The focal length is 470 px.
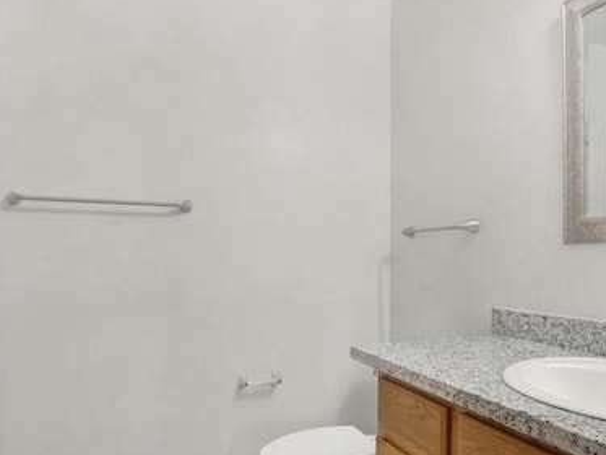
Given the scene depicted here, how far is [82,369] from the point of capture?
5.96ft

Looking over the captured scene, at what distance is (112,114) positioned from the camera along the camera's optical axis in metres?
1.92

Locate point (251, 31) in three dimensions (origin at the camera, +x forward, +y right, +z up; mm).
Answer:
(2149, -213, 845)

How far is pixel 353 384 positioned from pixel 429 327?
0.50m

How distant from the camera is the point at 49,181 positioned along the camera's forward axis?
1.83m

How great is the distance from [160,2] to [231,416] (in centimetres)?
173

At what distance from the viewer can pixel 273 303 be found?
2.08m

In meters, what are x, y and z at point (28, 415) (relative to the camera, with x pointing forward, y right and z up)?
(1.74, -0.97, -0.68)

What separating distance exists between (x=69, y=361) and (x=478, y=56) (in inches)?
75.3

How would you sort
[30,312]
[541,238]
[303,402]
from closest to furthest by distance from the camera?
[541,238]
[30,312]
[303,402]

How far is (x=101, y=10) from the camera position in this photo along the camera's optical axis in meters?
1.95

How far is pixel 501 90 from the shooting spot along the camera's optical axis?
1.66 meters

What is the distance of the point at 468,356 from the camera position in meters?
1.21

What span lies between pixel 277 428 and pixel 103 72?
5.28ft

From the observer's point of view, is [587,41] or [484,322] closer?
[587,41]

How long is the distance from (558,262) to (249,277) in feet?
4.02

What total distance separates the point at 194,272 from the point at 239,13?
44.5 inches

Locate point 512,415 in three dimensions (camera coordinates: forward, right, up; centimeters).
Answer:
(77, 37, -33)

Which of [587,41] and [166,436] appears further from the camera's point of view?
[166,436]

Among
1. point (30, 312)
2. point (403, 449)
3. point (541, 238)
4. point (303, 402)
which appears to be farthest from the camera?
point (303, 402)

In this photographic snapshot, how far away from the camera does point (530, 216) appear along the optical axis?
149 cm

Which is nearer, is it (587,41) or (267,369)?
(587,41)

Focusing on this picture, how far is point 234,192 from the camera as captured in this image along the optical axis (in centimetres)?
206
